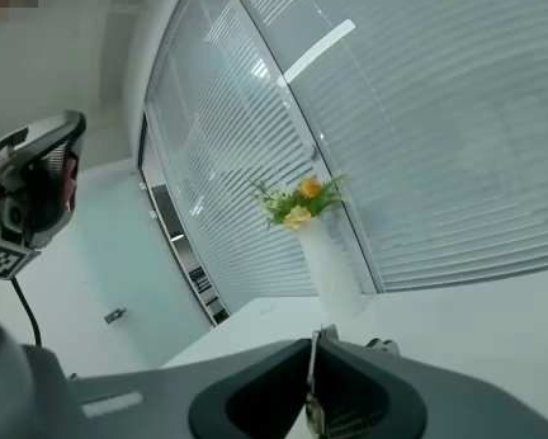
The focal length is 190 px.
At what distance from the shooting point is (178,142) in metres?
1.035

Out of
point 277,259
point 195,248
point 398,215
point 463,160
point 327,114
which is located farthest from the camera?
point 195,248

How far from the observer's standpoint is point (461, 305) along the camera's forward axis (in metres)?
0.215

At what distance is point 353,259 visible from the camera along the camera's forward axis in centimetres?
44.0

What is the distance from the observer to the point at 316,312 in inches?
18.68

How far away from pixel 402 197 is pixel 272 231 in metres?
0.426

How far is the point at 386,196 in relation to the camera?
0.355 metres

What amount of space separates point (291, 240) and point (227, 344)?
0.388 meters

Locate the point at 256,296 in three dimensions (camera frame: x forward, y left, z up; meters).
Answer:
(0.870, 0.090, -0.361)

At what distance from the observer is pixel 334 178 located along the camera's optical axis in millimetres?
423

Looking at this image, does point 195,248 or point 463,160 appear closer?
point 463,160

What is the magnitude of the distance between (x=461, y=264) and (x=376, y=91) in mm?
385

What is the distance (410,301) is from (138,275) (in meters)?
2.247

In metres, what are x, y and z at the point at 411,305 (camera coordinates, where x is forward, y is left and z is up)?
(0.298, -0.276, -0.171)

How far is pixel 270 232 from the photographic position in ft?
2.161

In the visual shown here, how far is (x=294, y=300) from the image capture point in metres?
0.625

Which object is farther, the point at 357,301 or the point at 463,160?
the point at 357,301

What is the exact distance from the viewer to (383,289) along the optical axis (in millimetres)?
398

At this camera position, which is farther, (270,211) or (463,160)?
(270,211)

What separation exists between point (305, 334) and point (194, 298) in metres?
1.934

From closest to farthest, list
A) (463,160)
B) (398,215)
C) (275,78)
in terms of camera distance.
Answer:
(463,160) < (398,215) < (275,78)

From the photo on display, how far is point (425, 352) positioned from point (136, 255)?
7.662ft

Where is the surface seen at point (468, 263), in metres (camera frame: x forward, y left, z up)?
(0.249, -0.376, -0.075)
